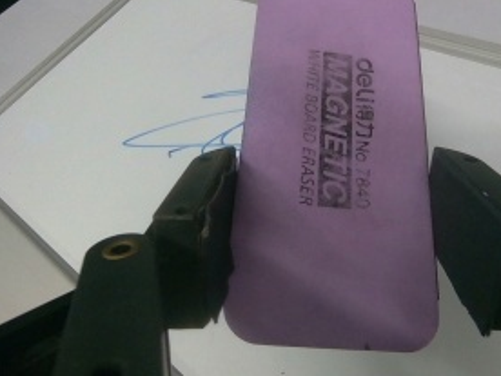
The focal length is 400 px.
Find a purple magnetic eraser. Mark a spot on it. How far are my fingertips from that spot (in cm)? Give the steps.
Where the fingertips would meet: pixel (324, 180), depth: about 11.2 cm
Purple magnetic eraser: pixel (333, 280), depth: about 8.6 cm
Ahead = object depth - fingertip depth = 8.6 - 11.2 = -2.6 cm
Right of the fingertips: about 0.0 cm
Down from the fingertips: about 2.0 cm
Straight-line distance = sqrt(ahead^2 + right^2 + down^2) = sqrt((-2.6)^2 + 0.0^2 + 2.0^2) = 3.3 cm
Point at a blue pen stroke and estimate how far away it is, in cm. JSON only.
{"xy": [227, 117], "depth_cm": 26.3}
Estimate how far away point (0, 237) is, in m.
0.243
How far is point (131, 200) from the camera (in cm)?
24.4
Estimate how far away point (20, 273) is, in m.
0.225
